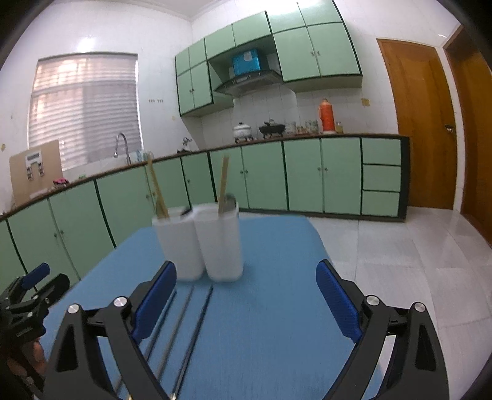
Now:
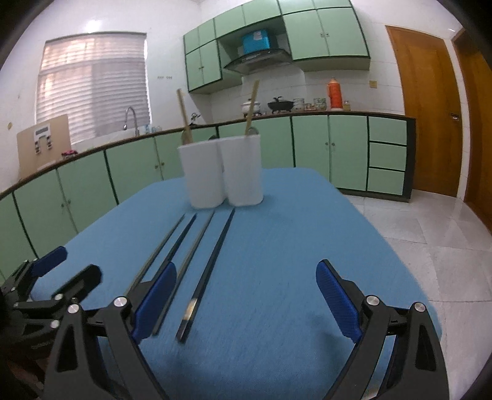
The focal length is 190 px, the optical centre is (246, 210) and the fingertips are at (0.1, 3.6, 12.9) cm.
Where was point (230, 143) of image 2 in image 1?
[204, 224]
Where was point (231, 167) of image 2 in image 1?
[207, 246]
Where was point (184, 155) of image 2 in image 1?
[160, 233]
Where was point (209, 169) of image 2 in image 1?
[185, 246]
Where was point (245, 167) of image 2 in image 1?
[221, 247]
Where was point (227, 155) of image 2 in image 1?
[202, 234]
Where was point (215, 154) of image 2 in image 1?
[191, 233]
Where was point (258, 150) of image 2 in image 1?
[235, 226]
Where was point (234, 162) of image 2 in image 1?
[210, 240]
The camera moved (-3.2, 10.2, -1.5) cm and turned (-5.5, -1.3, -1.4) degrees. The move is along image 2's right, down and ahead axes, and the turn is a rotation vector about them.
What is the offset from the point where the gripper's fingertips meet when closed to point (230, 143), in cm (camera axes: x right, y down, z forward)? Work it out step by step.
In image 1: (204, 224)
Lens distortion: small
With the camera's turn undone = (204, 224) rotated by (5.5, 1.3, 1.4) degrees = (208, 205)
Shift in y = 205 - 143 = 62 px
Pixels from centre = 205 - 210 = -5 px
Depth = (focal length · move down - pixels from centre · move ahead) / shift = (190 · 10.2 - (-5) · (-1.5)) / 62 = (1938 - 7.5) / 62 = 1930.5 / 62 = 31.1 cm
Right of the camera ≈ -2.8 cm
Down from the camera ≈ -11.5 cm
From the fingertips = (right, down, depth) - fingertips = (-2.8, -11.5, 31.1) - (0.1, 3.6, 12.9) = (-2.9, -15.1, 18.2) cm
Between the fingers? no
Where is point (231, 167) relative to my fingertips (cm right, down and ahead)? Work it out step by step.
In image 1: (207, 246)
Lens distortion: small
With the camera's turn undone = (207, 246) rotated by (5.5, 1.3, 1.4) degrees = (211, 226)
Shift in y = 226 - 167 = 59 px
Pixels from centre = 226 - 210 = 16 px
Depth = (focal length · move down - pixels from centre · move ahead) / shift = (190 · 10.2 - 16 · (-1.5)) / 59 = (1938 - (-24)) / 59 = 1962 / 59 = 33.3 cm
Right of the camera = (x - centre x) · depth / focal length = (231 - 246) · 33.3 / 190 = -2.6 cm
Down from the camera = (y - centre y) · depth / focal length = (167 - 210) · 33.3 / 190 = -7.5 cm
From the fingertips = (right, down, depth) - fingertips = (-2.6, -7.5, 33.3) - (0.1, 3.6, 12.9) = (-2.7, -11.1, 20.4) cm
Between the fingers? no
